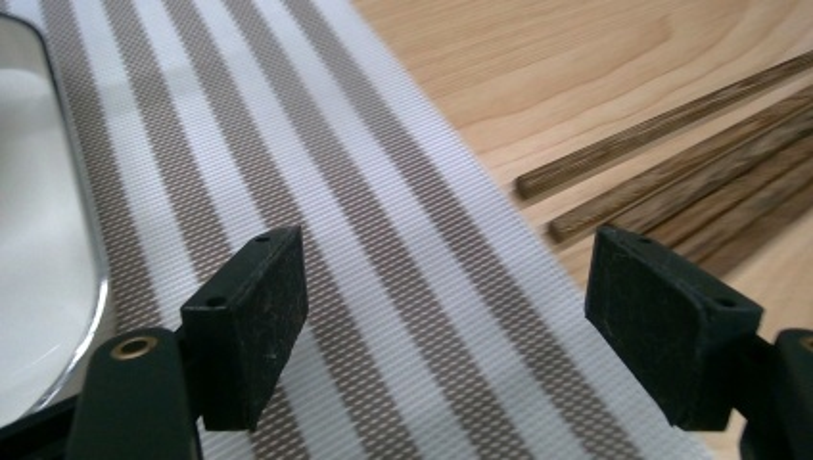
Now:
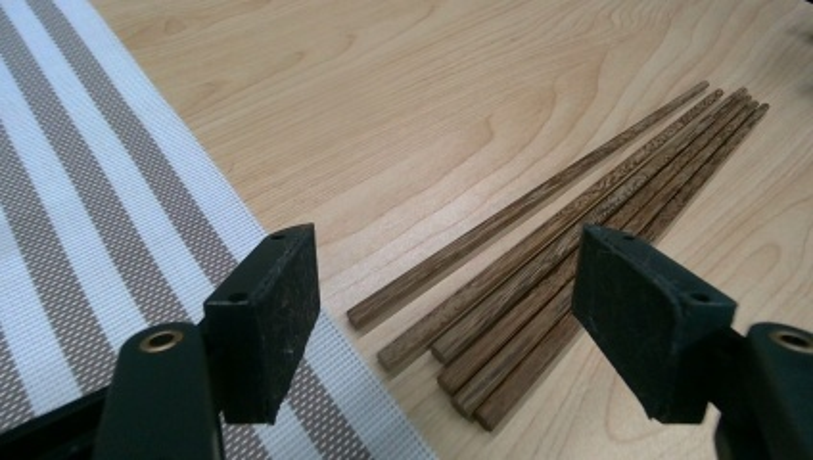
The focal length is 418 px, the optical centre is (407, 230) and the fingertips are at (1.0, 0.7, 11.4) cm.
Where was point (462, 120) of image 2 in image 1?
[635, 17]
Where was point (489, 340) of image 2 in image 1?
[677, 225]
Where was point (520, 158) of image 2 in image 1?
[703, 59]
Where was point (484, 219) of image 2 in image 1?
[660, 113]
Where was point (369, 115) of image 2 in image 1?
[531, 5]
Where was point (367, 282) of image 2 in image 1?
[534, 157]
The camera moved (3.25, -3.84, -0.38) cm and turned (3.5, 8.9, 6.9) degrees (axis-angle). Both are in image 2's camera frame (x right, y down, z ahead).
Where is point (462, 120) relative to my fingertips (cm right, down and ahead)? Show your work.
Match in image 1: (635, 17)
Lens distortion: small
With the camera's turn undone = (635, 17) rotated by (-3.5, -8.9, -6.9) degrees = (529, 41)
Parallax in y = 41 - 120 = -79 px
Pixels from centre = 41 - 230 = -189 px
Depth = (focal length * move down - pixels from centre * move ahead) / parallax = (418 * (-3.84) - (-189) * (-0.38)) / (-79) = (-1605.12 - 71.82) / (-79) = -1676.94 / (-79) = 21.2 cm
Right of the camera = (x - centre x) * depth / focal length = (462 - 407) * 21.2 / 418 = 2.8 cm
Down from the camera = (y - centre y) * depth / focal length = (120 - 230) * 21.2 / 418 = -5.6 cm
From the fingertips = (right, down, depth) - fingertips = (2.8, -5.6, 21.2) - (1.0, 0.7, 11.4) = (1.8, -6.3, 9.8) cm
Between the fingers? no
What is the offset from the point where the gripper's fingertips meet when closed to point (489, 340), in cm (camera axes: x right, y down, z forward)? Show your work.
Match in image 1: (677, 225)
Lens distortion: small
With the camera's turn undone = (677, 225) rotated by (-3.5, -8.9, -6.9) degrees = (592, 224)
Parallax in y = 224 - 340 = -116 px
Pixels from centre = 224 - 230 = -6 px
Depth = (focal length * move down - pixels from centre * move ahead) / parallax = (418 * (-3.84) - (-6) * (-0.38)) / (-116) = (-1605.12 - 2.28) / (-116) = -1607.4 / (-116) = 13.9 cm
Right of the camera = (x - centre x) * depth / focal length = (489 - 407) * 13.9 / 418 = 2.7 cm
Down from the camera = (y - centre y) * depth / focal length = (340 - 230) * 13.9 / 418 = 3.7 cm
From the fingertips = (right, down, depth) - fingertips = (2.7, 3.7, 13.9) - (1.0, 0.7, 11.4) = (1.7, 3.0, 2.5) cm
Between the fingers? no
